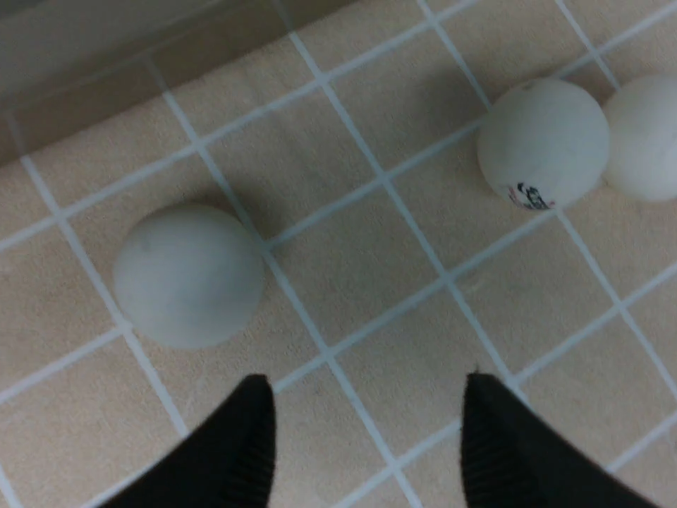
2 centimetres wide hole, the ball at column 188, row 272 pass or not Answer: no
